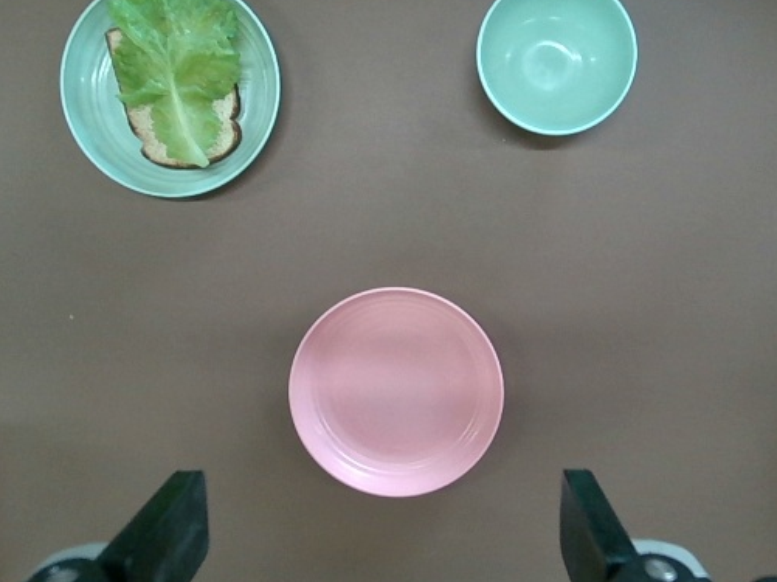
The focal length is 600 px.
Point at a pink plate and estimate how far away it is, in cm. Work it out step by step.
Pixel: (396, 390)
Edges: (289, 391), (503, 391)
Apparent span = 503 − 289 = 214 px
True span ≈ 19.6 cm
Distance from the camera = focal length × true span ÷ apparent span = 600 × 19.6 ÷ 214 = 55.0 cm
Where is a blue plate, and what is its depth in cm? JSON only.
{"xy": [89, 90], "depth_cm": 54.8}
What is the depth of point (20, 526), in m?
0.592
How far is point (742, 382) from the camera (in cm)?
56.9
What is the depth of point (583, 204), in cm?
56.0
